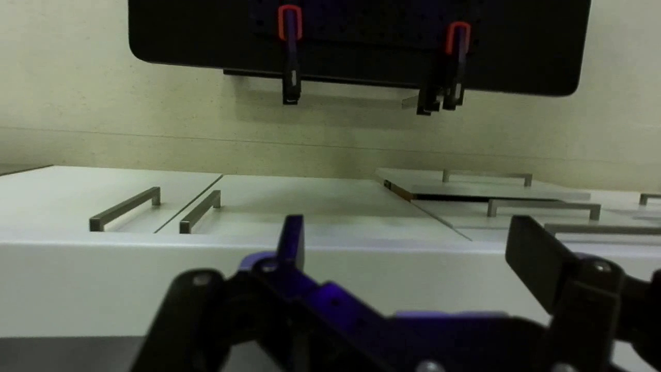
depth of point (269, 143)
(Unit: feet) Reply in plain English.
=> Point (269, 143) has a depth from the camera of 4.2 feet.
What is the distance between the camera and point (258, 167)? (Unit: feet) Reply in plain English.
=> The estimated depth of point (258, 167) from the camera is 4.3 feet.
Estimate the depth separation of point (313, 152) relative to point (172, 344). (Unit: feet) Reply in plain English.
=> Point (313, 152) sits deeper in the scene than point (172, 344), by 4.0 feet.
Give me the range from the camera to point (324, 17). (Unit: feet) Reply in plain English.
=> The z-distance from the camera to point (324, 17) is 1.6 feet.
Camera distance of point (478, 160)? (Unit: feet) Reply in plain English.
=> Seen from the camera, point (478, 160) lies at a depth of 4.6 feet.
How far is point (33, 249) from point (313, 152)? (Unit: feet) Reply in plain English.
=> distance from point (33, 249) to point (313, 152) is roughly 3.2 feet
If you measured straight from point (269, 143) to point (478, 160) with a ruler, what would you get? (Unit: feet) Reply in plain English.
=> Straight-line distance, point (269, 143) to point (478, 160): 2.5 feet.
